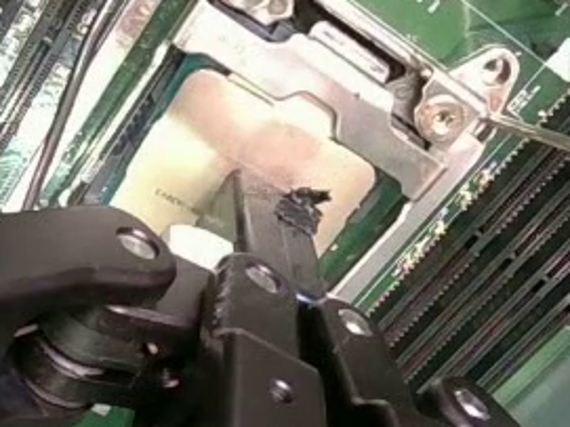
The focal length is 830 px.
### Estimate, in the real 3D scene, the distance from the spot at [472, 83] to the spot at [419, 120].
about 1.3 cm

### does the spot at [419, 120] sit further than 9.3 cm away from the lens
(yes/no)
yes

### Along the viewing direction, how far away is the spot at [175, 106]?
about 15.4 cm

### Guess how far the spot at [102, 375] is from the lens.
about 10.6 cm

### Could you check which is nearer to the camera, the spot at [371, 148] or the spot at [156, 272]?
the spot at [156, 272]

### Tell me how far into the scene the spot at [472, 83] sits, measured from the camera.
about 16.8 cm

